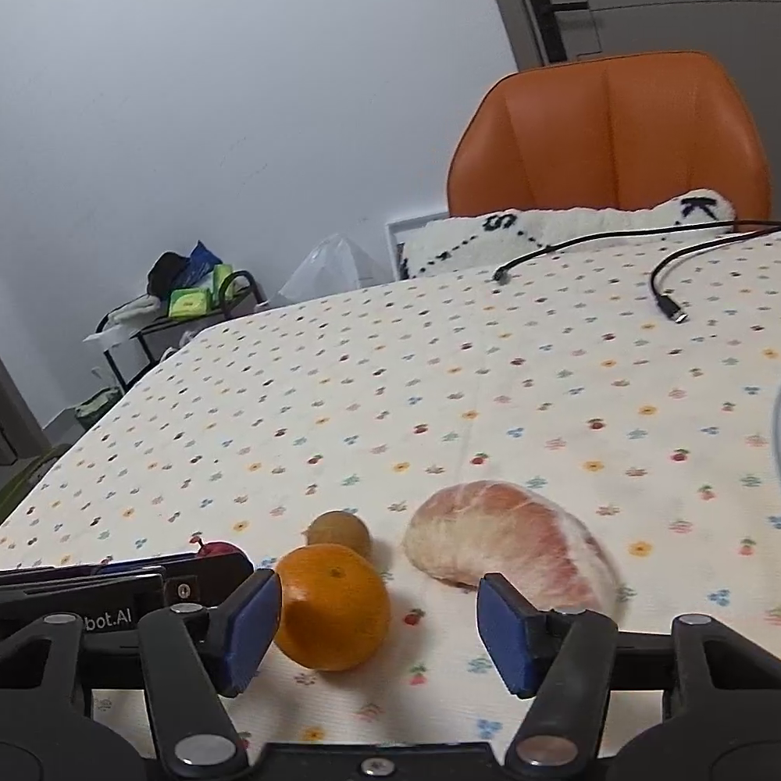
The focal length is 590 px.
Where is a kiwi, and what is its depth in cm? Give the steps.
Pixel: (332, 528)
Edges: (311, 524), (370, 538)
Span in the image = sqrt((370 - 311)^2 + (538 - 524)^2) = 61 px
Physical span ≈ 2.4 cm
Depth = focal length * physical span / span in the image = 590 * 2.4 / 61 = 23.2 cm
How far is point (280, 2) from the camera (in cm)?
133.0
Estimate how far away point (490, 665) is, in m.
0.171
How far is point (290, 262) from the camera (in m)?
1.851
